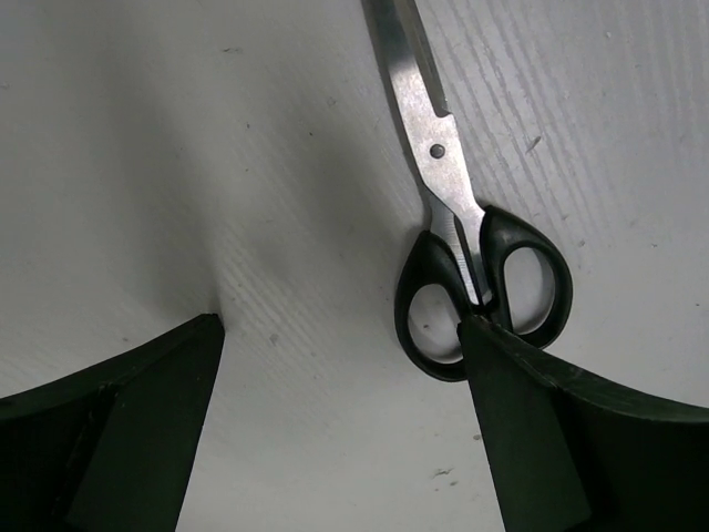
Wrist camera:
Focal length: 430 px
**Question:** Say which is nearer to the lens: the spot at pixel (141, 251) or the spot at pixel (285, 471).
**Answer:** spot at pixel (141, 251)

**Question:** At what distance from the camera does the spot at pixel (269, 515) appear in mm?
**Answer:** 206

**Question:** Looking at this photo, what's the depth of the spot at pixel (125, 210) in mm?
**Answer:** 129

**Question:** how far apart the spot at pixel (316, 227) and the spot at pixel (141, 251)
Answer in mm.
**Answer:** 55

**Question:** How far is the spot at pixel (584, 224) from the spot at pixel (125, 210) in mm?
**Answer:** 149

**Question:** The spot at pixel (102, 164) is how far from the camera in mm?
**Answer:** 122

